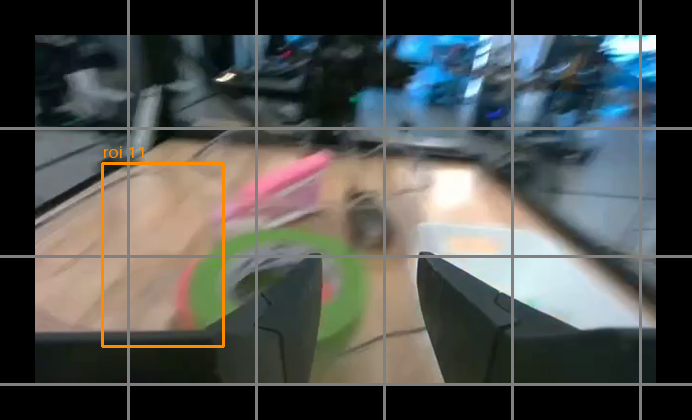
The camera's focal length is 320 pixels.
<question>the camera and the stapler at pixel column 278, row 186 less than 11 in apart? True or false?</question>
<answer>false</answer>
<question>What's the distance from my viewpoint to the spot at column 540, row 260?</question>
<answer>12.0 in</answer>
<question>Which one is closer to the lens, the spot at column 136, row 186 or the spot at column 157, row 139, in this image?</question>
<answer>the spot at column 136, row 186</answer>
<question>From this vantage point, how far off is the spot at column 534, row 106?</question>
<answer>146.9 in</answer>
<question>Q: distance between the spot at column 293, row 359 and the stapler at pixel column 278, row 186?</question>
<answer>13.2 in</answer>
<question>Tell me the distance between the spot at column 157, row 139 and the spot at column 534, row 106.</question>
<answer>165.6 in</answer>
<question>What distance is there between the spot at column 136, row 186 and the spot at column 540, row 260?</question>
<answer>21.8 in</answer>
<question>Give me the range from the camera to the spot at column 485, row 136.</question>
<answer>160.3 in</answer>
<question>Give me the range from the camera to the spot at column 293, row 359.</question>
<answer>2.6 in</answer>
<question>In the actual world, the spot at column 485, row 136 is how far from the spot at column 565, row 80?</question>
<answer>39.2 in</answer>
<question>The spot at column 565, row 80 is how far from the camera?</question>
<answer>137.6 in</answer>
